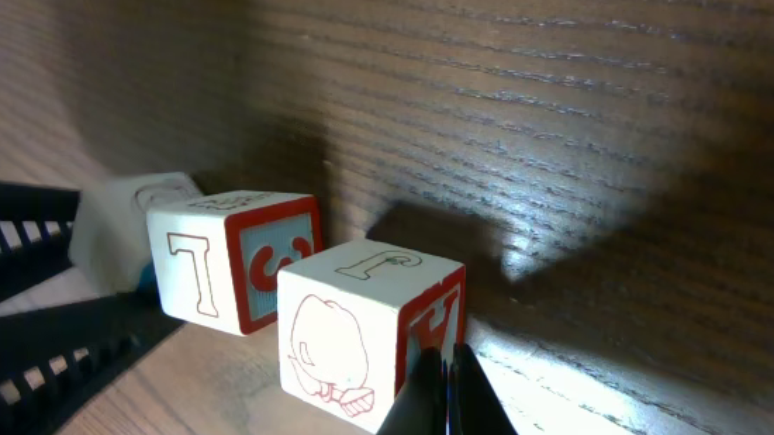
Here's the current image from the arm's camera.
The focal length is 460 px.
**Question:** In this image, how far are the gripper's fingertips from the apple-marked block near (110, 242)? Measure in cm. Leave out the unit.
**Answer:** 9.9

